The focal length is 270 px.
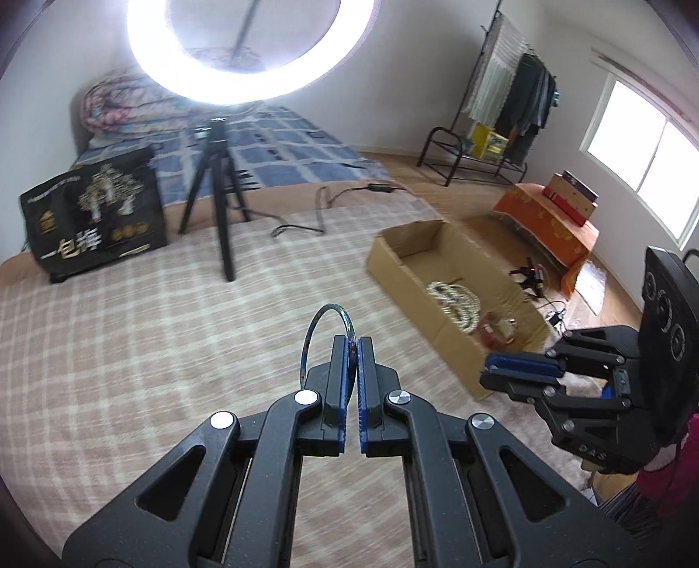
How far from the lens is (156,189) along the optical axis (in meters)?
0.274

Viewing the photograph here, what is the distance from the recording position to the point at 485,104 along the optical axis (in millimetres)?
1525

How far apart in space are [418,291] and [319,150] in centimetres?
66.8

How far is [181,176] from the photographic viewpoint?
1.636ft

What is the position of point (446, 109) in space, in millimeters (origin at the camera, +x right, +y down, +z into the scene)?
(826, -1429, 1898)

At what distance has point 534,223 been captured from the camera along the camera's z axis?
1.370 meters

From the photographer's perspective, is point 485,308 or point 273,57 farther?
point 485,308

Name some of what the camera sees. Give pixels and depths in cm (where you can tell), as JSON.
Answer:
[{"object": "thin blue bangle", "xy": [313, 324]}, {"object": "plaid blanket", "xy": [131, 350], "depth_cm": 20.9}]

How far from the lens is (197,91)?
0.636 feet

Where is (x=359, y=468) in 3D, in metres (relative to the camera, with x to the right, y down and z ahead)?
(0.008, 0.175, 0.198)

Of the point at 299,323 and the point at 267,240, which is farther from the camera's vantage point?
the point at 267,240

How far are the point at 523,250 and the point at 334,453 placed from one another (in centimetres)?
172.8

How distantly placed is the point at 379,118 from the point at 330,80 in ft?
1.648

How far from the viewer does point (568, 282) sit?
1.217 meters

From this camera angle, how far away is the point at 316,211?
47.8 centimetres

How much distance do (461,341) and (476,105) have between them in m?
1.947

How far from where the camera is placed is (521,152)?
6.383 feet
